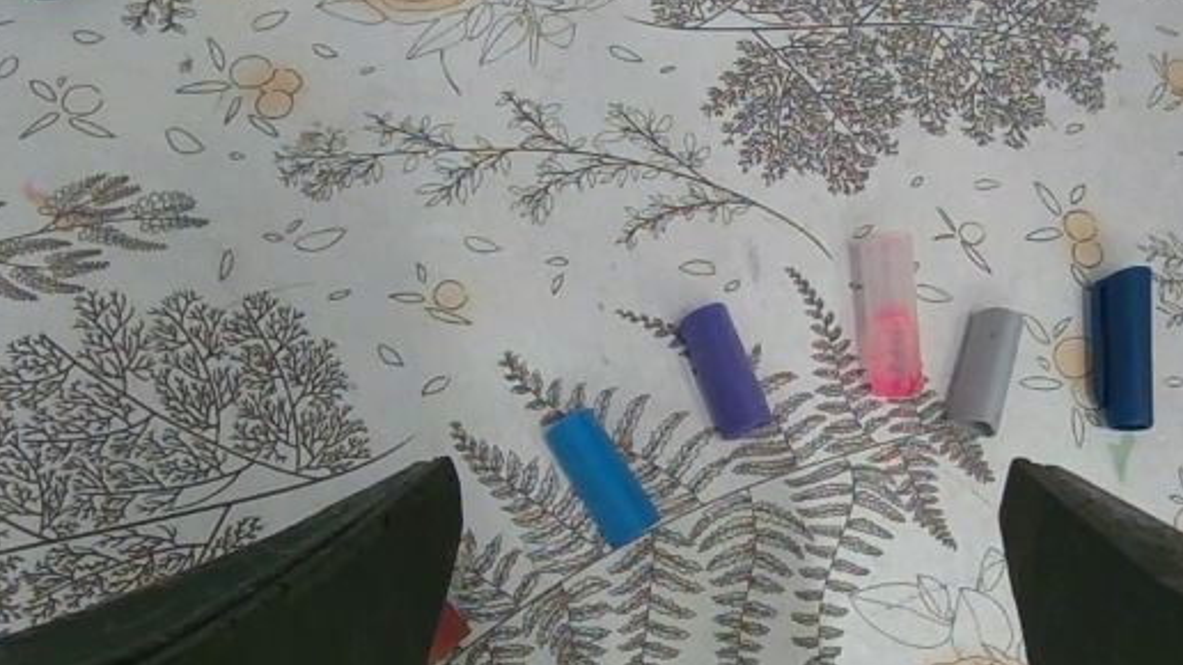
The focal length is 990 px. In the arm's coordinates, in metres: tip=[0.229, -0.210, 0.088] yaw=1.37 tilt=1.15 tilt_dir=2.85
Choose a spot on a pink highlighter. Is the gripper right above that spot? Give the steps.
Pink highlighter: pixel (886, 260)
Where the gripper would land: (659, 537)
Error right in the picture ≈ 0.054 m
Error up in the picture ≈ 0.068 m
Picture right, in the arm's axes = (cos(yaw), sin(yaw)) = (cos(1.37), sin(1.37)) = (0.199, 0.980)
Picture up, in the arm's axes = (-sin(yaw), cos(yaw)) = (-0.980, 0.199)
Move = error right * picture right + error up * picture up = 0.054 * (0.199, 0.980) + 0.068 * (-0.980, 0.199) = (-0.056, 0.066) m
Target = tip + move = (0.229, -0.210) + (-0.056, 0.066) = (0.173, -0.144) m
Distance to move = sqrt((-0.056)^2 + 0.066^2) = 0.087 m
Lined up (within 0.02 m)? 0.087 >= 0.02, so no
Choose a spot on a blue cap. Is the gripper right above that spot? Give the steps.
Blue cap: pixel (608, 489)
Where the gripper would land: (659, 537)
Error right in the picture ≈ -0.012 m
Error up in the picture ≈ 0.010 m
Picture right, in the arm's axes = (cos(yaw), sin(yaw)) = (cos(1.37), sin(1.37)) = (0.199, 0.980)
Picture up, in the arm's axes = (-sin(yaw), cos(yaw)) = (-0.980, 0.199)
Move = error right * picture right + error up * picture up = -0.012 * (0.199, 0.980) + 0.010 * (-0.980, 0.199) = (-0.012, -0.010) m
Target = tip + move = (0.229, -0.210) + (-0.012, -0.010) = (0.217, -0.220) m
Distance to move = sqrt((-0.012)^2 + (-0.010)^2) = 0.016 m
Lined up (within 0.02 m)? 0.016 < 0.02, so yes
